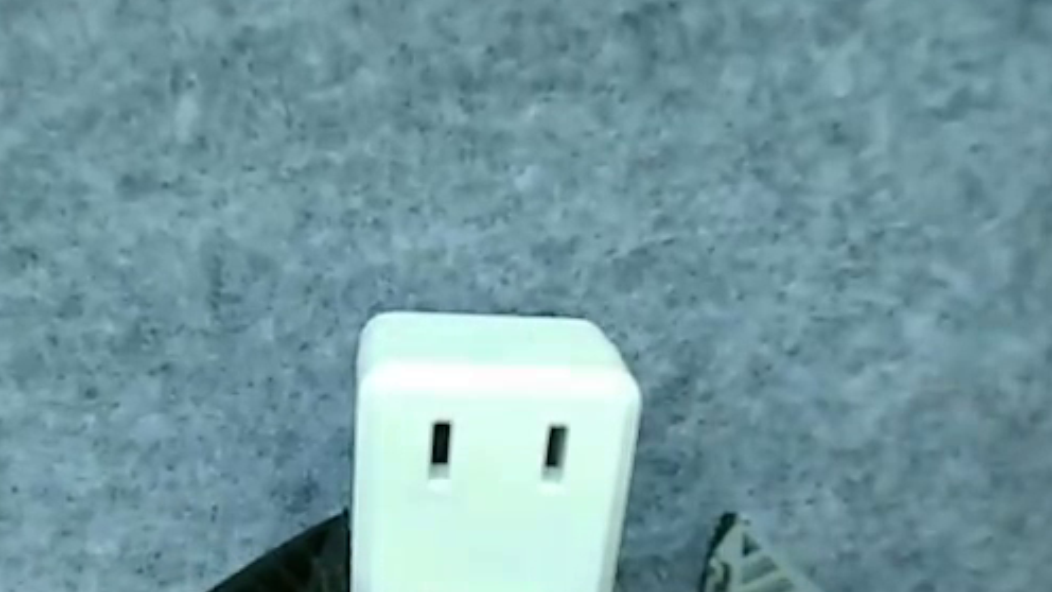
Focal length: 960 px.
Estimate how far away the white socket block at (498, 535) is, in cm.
10.8
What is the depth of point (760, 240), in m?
0.11
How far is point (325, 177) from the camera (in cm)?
11.2
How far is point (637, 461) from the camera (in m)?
0.12
